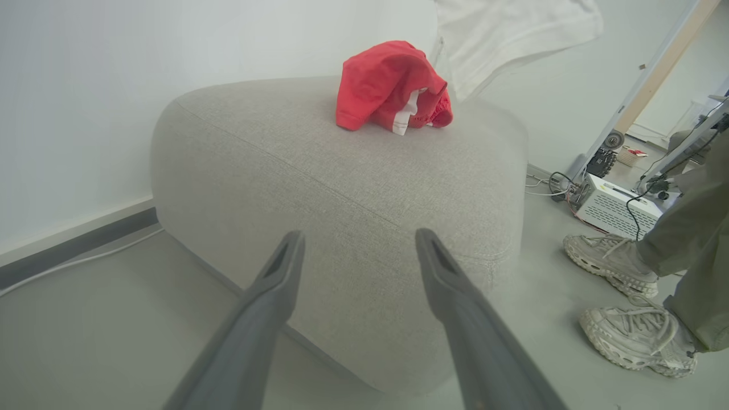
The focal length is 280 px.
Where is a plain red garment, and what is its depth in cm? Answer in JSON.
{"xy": [393, 85], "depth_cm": 35.7}
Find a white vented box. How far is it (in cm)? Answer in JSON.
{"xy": [614, 208], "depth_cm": 111.0}
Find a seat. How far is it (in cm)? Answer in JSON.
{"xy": [471, 163], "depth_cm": 39.6}
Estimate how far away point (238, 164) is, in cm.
33.6
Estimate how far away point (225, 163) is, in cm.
34.2
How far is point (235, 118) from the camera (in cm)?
36.2
